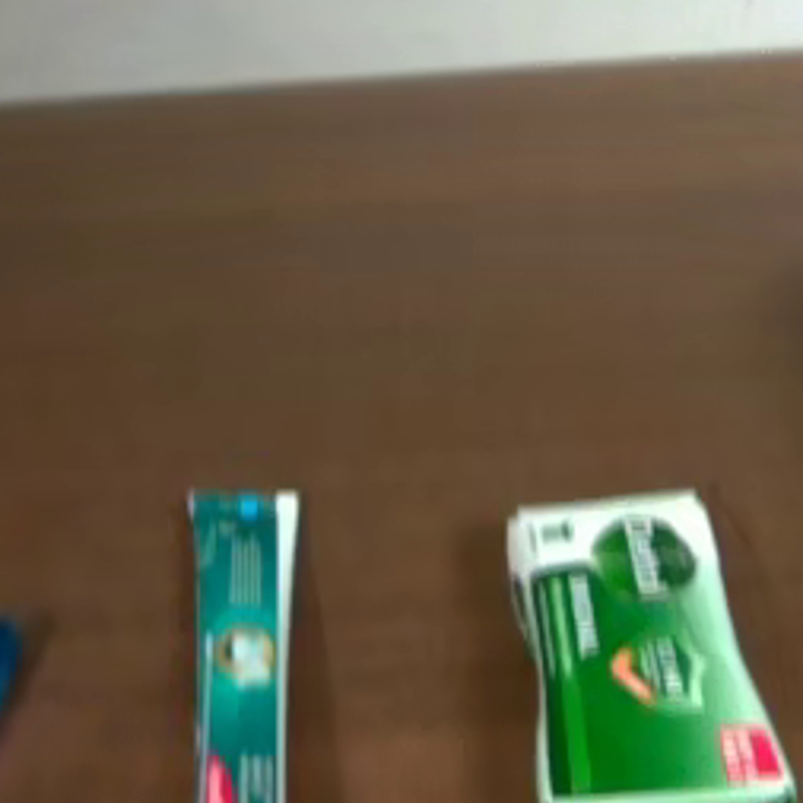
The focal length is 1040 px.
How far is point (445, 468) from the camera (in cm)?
34.5
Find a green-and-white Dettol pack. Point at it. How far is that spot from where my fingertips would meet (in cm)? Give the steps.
Where the fingertips would meet: pixel (465, 627), depth ≈ 9.5 cm
Green-and-white Dettol pack: pixel (658, 753), depth ≈ 22.5 cm
Forward = object depth - fingertip depth = 22.5 - 9.5 = 13.0 cm
Right of the fingertips ≈ 4.1 cm
Down from the fingertips ≈ 7.4 cm
Total distance = √(forward² + right² + down²) = √(13.0² + 4.1² + 7.4²) = 15.5 cm
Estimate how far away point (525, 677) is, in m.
0.28
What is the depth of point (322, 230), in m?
0.48
